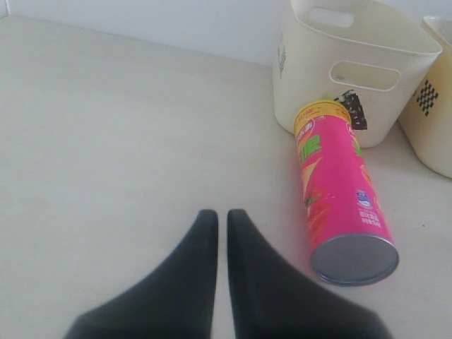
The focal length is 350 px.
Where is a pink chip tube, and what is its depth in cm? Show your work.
Pixel: (339, 191)
Edge pixels: (305, 204), (371, 183)
Size in pixels = √((371 − 305)² + (204 − 183)²) = 69 px
True size ≈ 6.2 cm
Depth = focal length × true size ÷ size in pixels = 350 × 6.2 ÷ 69 = 31.4 cm
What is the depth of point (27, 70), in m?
0.50
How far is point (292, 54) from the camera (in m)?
0.43
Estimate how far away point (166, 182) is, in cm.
36.9
